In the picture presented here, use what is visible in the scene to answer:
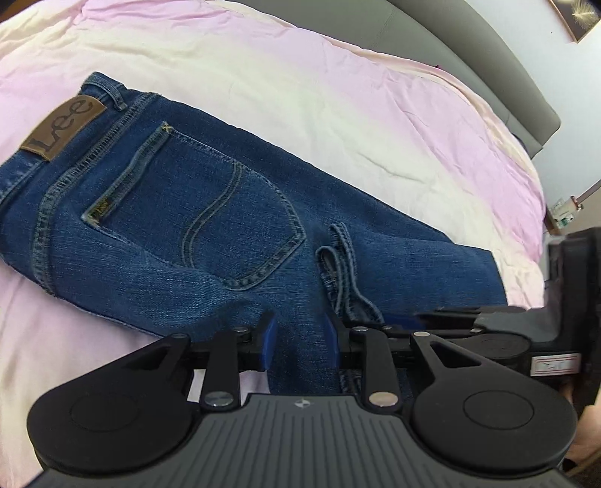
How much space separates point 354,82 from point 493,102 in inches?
30.11

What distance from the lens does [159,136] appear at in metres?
0.198

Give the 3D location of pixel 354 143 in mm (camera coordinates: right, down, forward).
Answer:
(76, -157, 387)

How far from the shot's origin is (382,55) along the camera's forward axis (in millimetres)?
682

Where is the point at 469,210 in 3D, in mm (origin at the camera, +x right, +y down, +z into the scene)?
(354, -83, 513)

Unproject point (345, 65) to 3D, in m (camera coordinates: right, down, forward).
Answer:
(0.098, -0.424, 0.533)

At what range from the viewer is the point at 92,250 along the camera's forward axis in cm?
12.9

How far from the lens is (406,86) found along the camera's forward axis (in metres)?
0.614

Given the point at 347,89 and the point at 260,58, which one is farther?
the point at 347,89

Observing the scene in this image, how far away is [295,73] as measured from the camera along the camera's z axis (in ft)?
1.329

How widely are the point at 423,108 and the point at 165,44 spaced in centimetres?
60.1

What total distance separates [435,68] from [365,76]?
368mm

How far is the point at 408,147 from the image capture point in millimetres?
482

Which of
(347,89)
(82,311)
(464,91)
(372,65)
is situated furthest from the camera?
(464,91)

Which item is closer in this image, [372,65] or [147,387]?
[147,387]

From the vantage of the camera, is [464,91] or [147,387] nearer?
[147,387]

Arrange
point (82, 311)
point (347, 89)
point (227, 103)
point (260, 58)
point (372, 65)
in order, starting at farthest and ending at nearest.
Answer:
point (372, 65) > point (347, 89) > point (260, 58) > point (227, 103) > point (82, 311)

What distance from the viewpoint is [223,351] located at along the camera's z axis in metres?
0.084

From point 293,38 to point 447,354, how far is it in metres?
0.643

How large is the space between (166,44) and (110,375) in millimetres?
438

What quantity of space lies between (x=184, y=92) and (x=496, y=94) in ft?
3.842

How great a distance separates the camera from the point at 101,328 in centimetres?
12.9

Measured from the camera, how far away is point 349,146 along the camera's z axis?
1.234 feet
